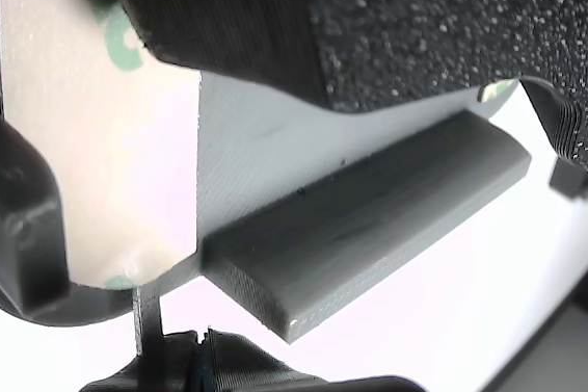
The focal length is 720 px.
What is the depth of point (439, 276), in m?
0.39
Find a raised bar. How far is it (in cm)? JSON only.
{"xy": [371, 220], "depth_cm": 13.1}
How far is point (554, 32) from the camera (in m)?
0.07
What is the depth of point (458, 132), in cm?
16.1
